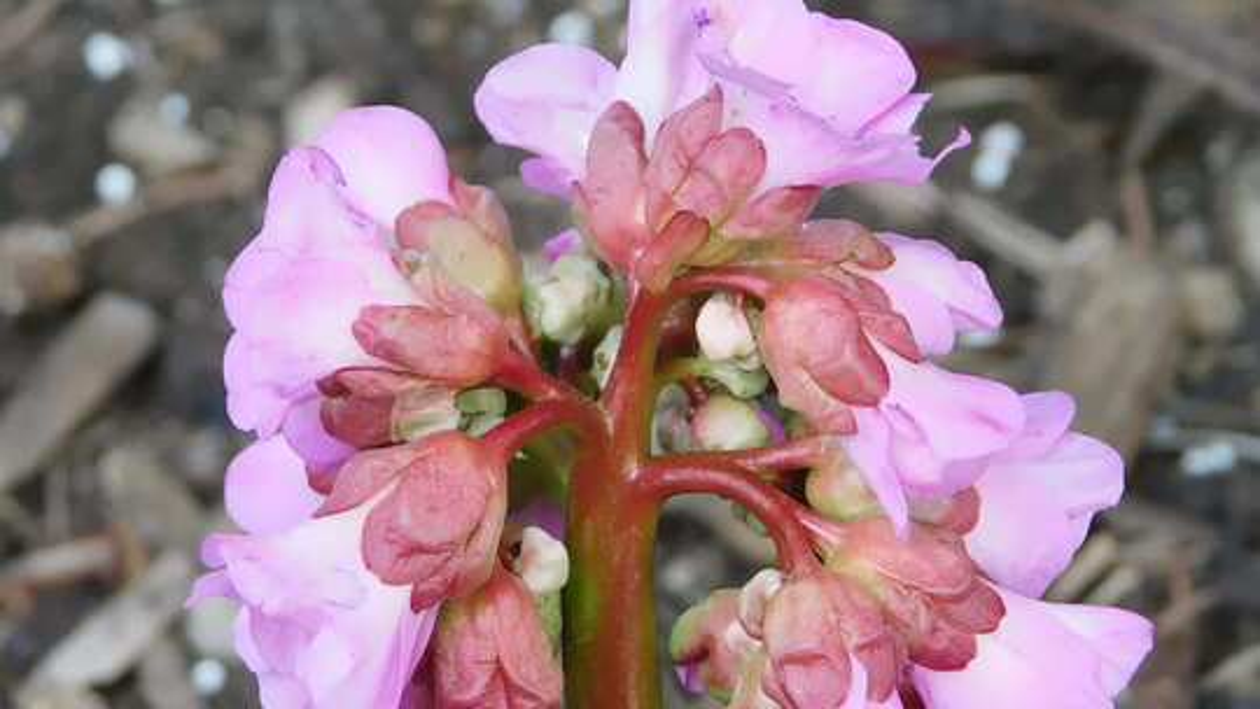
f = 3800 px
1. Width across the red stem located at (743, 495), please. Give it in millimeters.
roughly 2 millimeters
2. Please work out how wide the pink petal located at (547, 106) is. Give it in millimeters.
roughly 10 millimeters
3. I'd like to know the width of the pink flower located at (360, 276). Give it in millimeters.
roughly 24 millimeters
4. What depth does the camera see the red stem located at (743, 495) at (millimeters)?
roughly 266 millimeters
